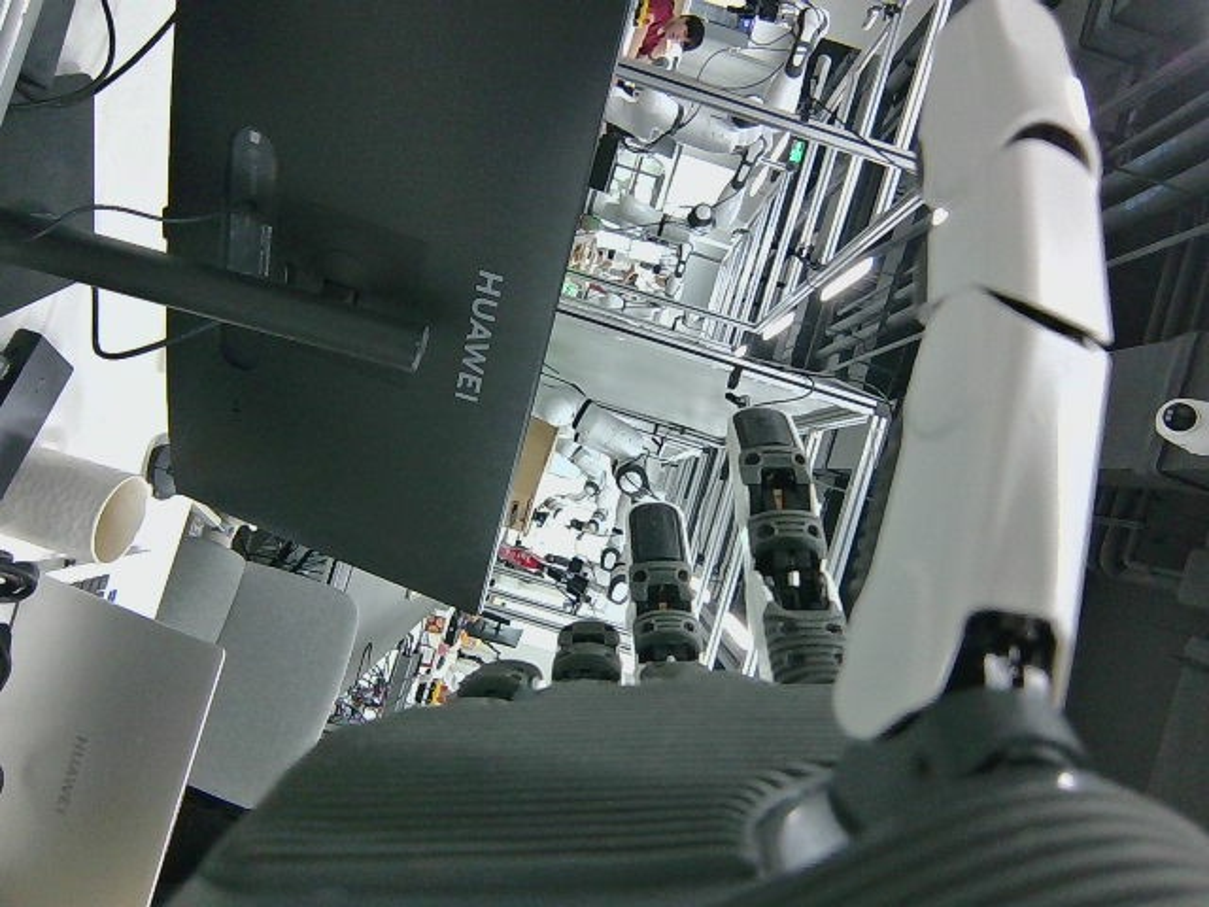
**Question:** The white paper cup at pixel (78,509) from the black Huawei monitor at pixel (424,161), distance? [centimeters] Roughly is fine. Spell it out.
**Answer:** Forty-two centimetres.

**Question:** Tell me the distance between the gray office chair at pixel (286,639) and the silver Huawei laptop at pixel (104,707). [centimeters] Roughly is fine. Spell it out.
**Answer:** Ninety-six centimetres.

